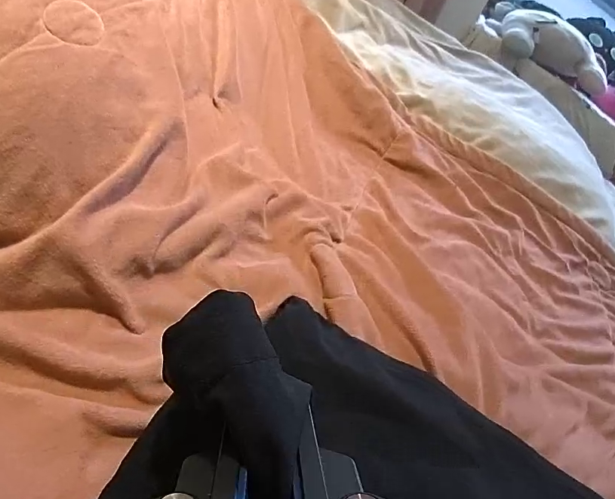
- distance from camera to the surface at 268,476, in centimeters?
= 8.7
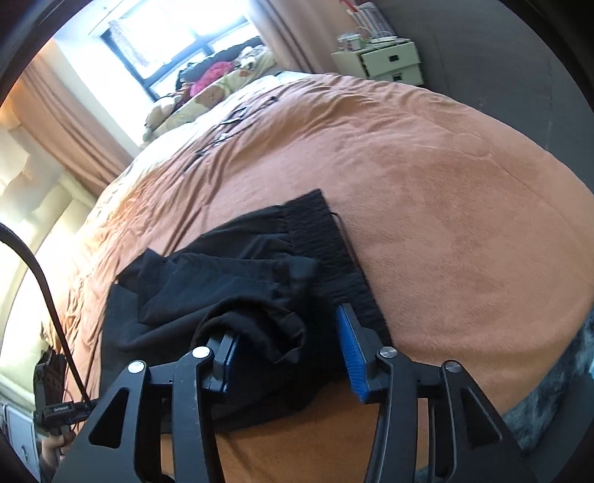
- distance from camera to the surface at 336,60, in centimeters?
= 110.0
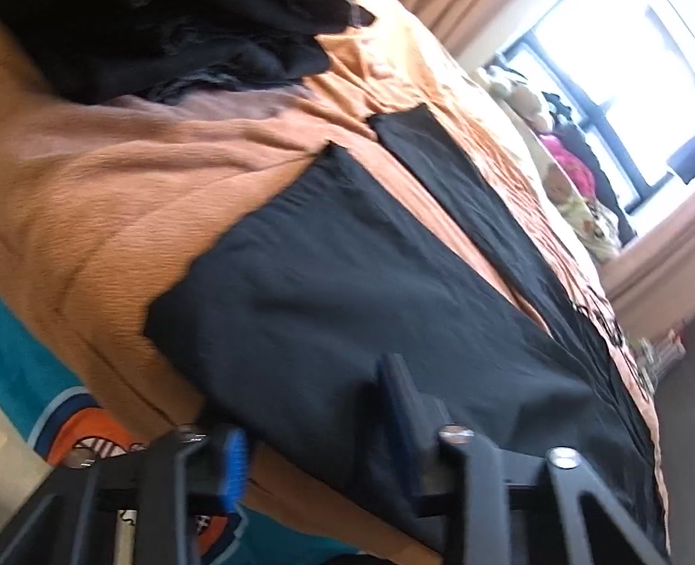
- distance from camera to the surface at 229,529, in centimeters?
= 21.6
